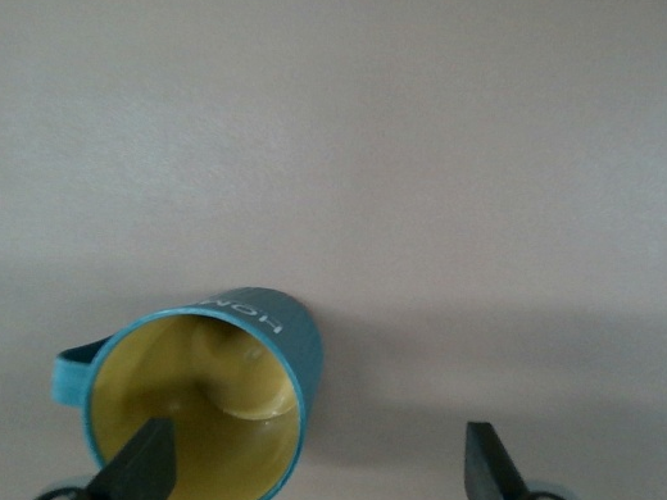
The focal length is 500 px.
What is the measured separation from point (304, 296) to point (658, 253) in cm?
19.6

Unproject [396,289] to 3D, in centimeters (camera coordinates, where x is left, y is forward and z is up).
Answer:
(-3.5, 27.4, -2.2)

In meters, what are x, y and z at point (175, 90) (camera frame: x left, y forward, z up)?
(0.087, 0.278, 0.088)

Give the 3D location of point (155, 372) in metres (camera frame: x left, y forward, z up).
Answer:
(0.085, 0.241, -0.059)

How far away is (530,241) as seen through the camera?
0.27 meters

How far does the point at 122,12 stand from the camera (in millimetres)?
279

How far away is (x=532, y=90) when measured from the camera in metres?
0.26

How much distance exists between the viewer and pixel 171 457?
0.15m

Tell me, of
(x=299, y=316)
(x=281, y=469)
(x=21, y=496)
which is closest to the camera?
(x=281, y=469)

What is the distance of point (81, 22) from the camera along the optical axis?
0.28m

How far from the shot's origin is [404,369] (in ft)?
0.90

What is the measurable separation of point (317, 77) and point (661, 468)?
29.0cm

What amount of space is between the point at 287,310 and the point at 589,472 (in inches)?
7.57

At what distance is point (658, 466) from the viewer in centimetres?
26.6

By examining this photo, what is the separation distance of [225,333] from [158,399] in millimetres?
52

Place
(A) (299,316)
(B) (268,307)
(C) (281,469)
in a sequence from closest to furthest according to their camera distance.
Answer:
1. (C) (281,469)
2. (B) (268,307)
3. (A) (299,316)

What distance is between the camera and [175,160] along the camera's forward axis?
28.0 cm

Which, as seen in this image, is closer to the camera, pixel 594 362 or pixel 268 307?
pixel 268 307

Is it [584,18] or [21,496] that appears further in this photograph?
[21,496]

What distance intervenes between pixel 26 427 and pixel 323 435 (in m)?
0.17

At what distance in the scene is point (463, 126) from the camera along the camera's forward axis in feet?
0.88

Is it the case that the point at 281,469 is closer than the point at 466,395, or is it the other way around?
the point at 281,469

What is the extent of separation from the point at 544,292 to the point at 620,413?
3.16 inches
